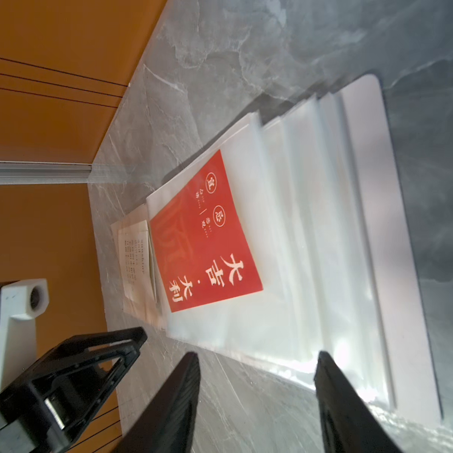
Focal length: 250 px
(1) Estimate depth: the red card seen at <207, 268>. Measure in millimeters.
Solution: 205 mm
(2) With respect to the gripper, is the red card seen at <207, 268> located on the left or on the right?
Solution: left
